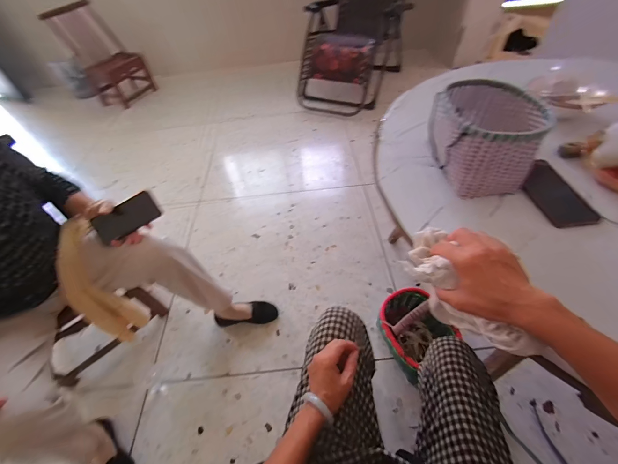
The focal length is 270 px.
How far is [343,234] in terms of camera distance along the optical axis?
1.278 meters

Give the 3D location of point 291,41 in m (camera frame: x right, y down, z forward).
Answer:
(-0.153, -1.705, 2.450)

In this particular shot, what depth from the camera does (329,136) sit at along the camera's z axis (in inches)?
72.50

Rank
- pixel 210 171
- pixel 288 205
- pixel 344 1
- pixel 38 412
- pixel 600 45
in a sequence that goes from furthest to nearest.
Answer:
pixel 344 1, pixel 210 171, pixel 288 205, pixel 600 45, pixel 38 412

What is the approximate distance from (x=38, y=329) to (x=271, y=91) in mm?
2367

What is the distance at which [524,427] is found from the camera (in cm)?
77.4

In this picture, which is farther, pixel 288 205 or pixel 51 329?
pixel 288 205

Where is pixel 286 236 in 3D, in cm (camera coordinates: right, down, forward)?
(-10.5, 2.3, 126.0)

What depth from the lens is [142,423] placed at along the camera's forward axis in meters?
0.847

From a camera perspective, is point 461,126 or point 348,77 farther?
point 348,77

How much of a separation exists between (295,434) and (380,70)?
2276 mm

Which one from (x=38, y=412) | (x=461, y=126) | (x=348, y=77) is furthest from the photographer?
(x=348, y=77)

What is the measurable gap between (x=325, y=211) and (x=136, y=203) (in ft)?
2.808

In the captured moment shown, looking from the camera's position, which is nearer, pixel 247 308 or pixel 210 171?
pixel 247 308

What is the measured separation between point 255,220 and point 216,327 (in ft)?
1.731

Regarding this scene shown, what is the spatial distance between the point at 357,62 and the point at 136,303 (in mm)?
1860

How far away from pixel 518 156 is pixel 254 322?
909 millimetres

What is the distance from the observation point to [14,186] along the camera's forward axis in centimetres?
61.2

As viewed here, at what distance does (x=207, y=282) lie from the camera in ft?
2.650

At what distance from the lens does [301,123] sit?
2099mm

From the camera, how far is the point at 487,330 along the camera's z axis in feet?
1.111

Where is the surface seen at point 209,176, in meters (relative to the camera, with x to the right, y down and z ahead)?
(-0.584, -0.324, 1.598)

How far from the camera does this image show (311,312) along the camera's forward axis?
103.2 cm
